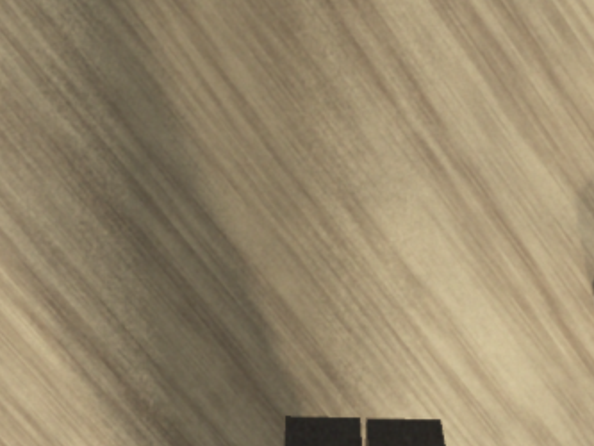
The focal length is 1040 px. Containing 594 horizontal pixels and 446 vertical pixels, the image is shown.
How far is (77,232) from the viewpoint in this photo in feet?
1.363

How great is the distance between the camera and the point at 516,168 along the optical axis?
0.393 metres

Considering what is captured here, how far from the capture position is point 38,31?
0.385 meters

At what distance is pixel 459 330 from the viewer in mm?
421

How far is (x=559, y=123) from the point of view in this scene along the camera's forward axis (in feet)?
1.264

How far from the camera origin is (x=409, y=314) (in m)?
0.420

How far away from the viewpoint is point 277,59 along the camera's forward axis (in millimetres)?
383
